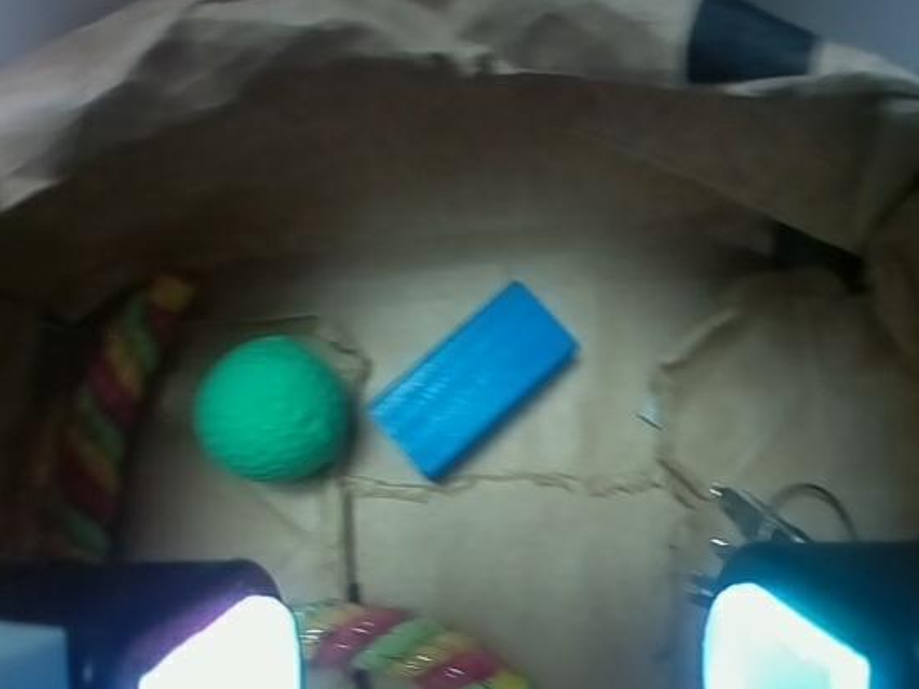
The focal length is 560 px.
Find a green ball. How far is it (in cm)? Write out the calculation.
Location: (274, 408)
Endpoints: (193, 407), (354, 407)
Span in pixels = 354 - 193 = 161 px
Actual span: about 4.3 cm
Distance = focal length * actual span / span in pixels = 560 * 4.3 / 161 = 15.0 cm
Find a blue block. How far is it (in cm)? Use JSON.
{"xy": [472, 379], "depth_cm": 16.9}
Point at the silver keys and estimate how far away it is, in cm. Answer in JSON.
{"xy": [760, 517], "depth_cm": 17.4}
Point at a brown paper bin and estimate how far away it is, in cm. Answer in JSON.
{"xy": [475, 111], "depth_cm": 13.9}
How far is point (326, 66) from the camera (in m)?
0.106
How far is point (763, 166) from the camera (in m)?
0.115
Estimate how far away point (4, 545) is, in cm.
15.6
